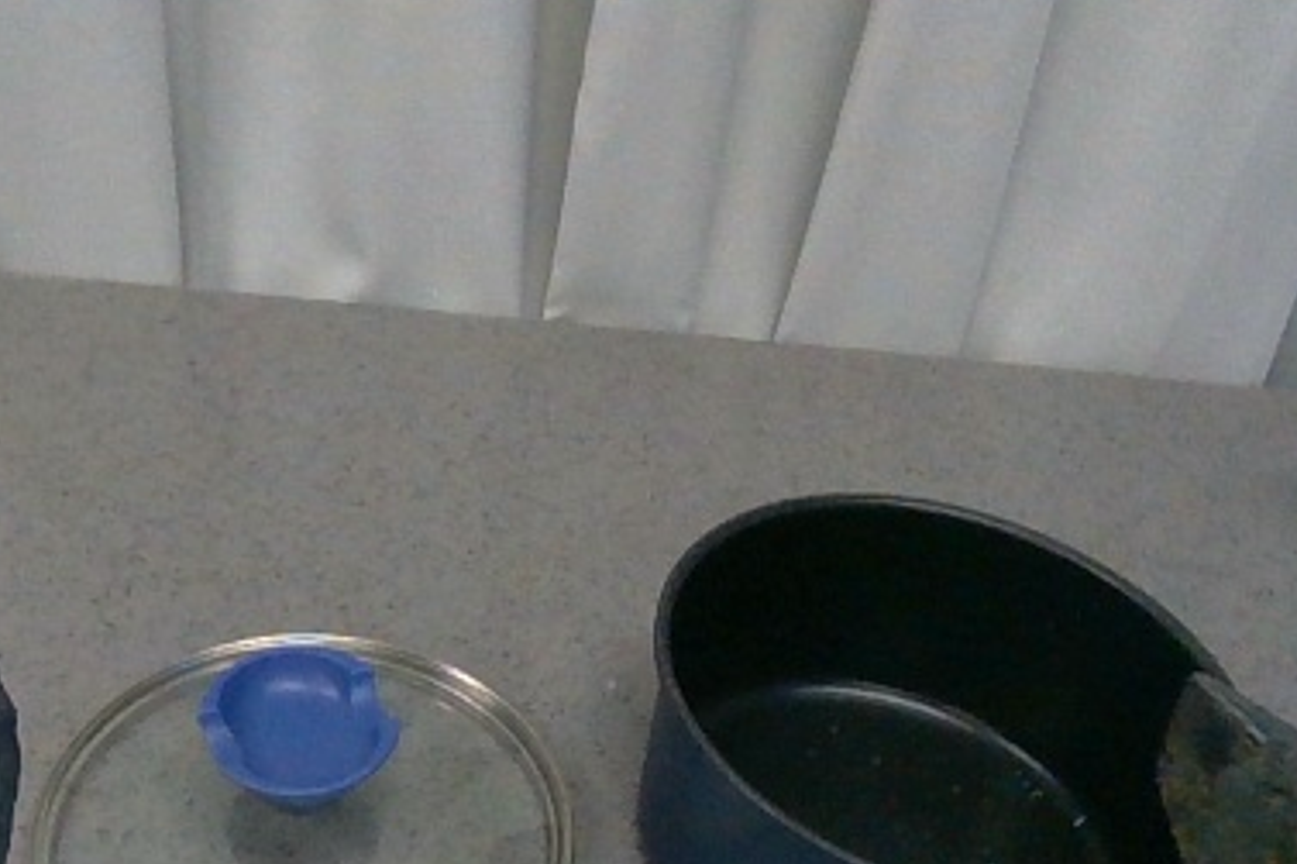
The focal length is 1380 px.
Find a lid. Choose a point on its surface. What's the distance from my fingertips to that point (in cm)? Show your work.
Where the fingertips would meet: pixel (591, 716), depth ≈ 10.2 cm
Lid: pixel (304, 848), depth ≈ 43.3 cm
Ahead = object depth − fingertip depth = 43.3 − 10.2 = 33.1 cm
Right of the fingertips ≈ -5.7 cm
Down from the fingertips ≈ 10.2 cm
Straight-line distance = √(ahead² + right² + down²) = √(33.1² + (-5.7)² + 10.2²) = 35.1 cm
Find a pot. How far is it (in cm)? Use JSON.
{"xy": [909, 838], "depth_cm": 44.6}
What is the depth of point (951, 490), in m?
0.635
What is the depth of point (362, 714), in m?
0.415
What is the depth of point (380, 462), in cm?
62.3
